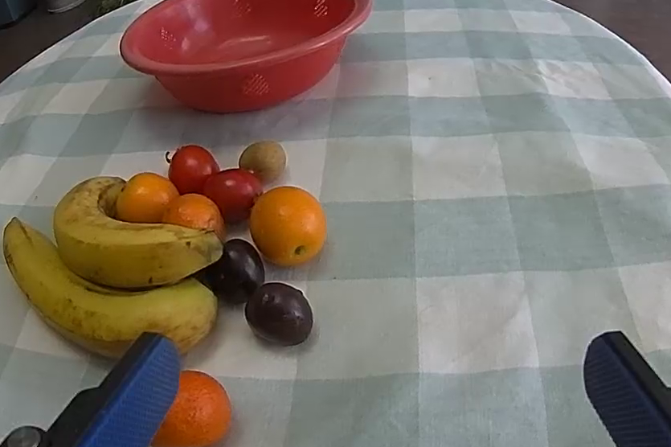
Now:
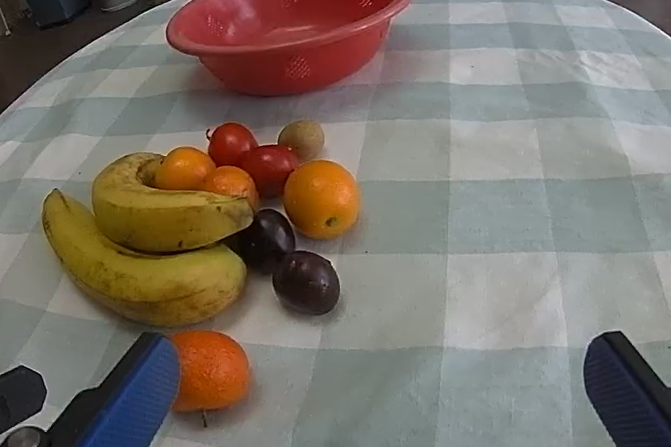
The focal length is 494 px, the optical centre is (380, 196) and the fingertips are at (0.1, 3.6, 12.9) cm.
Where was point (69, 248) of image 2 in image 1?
[34, 284]
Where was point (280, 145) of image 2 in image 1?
[241, 168]
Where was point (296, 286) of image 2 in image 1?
[269, 319]
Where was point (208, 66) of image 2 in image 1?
[163, 83]
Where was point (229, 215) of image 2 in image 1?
[198, 250]
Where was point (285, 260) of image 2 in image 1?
[257, 293]
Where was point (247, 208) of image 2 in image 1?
[216, 242]
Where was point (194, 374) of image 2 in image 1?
[177, 417]
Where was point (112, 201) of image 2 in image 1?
[76, 236]
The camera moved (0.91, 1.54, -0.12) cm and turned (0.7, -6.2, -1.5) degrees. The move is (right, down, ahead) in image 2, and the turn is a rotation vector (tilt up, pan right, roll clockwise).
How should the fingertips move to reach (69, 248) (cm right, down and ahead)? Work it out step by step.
Same point in image 1: (34, 284)
Lens distortion: too large to triangulate
Depth ≈ 21.6 cm
Right of the camera ≈ -16.0 cm
Down from the camera ≈ 2.7 cm
From the fingertips = (right, down, depth) - fingertips = (-16.0, 2.7, 21.6) - (0.1, 3.6, 12.9) = (-16.1, -0.9, 8.7) cm
Is that point where the fingertips would close? no
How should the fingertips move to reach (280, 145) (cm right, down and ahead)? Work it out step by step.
Same point in image 1: (241, 168)
Lens distortion: small
Corrected for the turn = (241, 168) rotated by (-0.7, 6.2, 1.5) degrees = (298, 172)
Shift in y = 172 - 145 = 27 px
Pixels from centre = 172 - 196 = -24 px
Depth = (focal length · move down - pixels from centre · move ahead) / shift = (494 · 1.54 - (-24) · (-0.12)) / 27 = (760.76 - 2.88) / 27 = 757.88 / 27 = 28.1 cm
Right of the camera = (x - centre x) · depth / focal length = (280 - 380) · 28.1 / 494 = -5.7 cm
Down from the camera = (y - centre y) · depth / focal length = (145 - 196) · 28.1 / 494 = -2.9 cm
From the fingertips = (right, down, depth) - fingertips = (-5.7, -2.9, 28.1) - (0.1, 3.6, 12.9) = (-5.8, -6.5, 15.2) cm
Is that point where the fingertips would close? no
